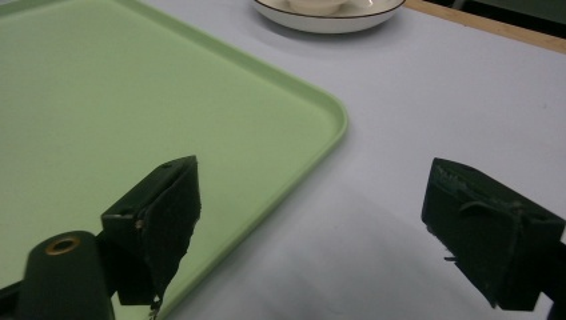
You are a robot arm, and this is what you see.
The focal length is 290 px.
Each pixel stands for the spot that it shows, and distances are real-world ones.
If I drew a straight line from the point at (505, 168) to the point at (531, 114), how long would it be? Answer in a sentence.
Measured point to point, the point at (505, 168) and the point at (531, 114) are 77 millimeters apart.

Along the viewing direction, how far away is the saucer at (327, 20)? Answer in a sentence.
The range from the camera to the saucer at (327, 20) is 273 millimeters.

Kindly provide the distance between the point at (489, 50) and the saucer at (327, 20). Answer in a sentence.
The estimated distance from the saucer at (327, 20) to the point at (489, 50) is 175 millimeters.

Is it more than 91 millimeters from the camera to the point at (506, 158)?
Yes.

how far away is the point at (459, 247) from the camera in this shot
Answer in a sentence.
The distance from the camera to the point at (459, 247) is 78 millimeters.

Estimate depth: the point at (531, 114). Answer in a sentence.
Relative to the camera, the point at (531, 114) sits at a depth of 232 millimeters.

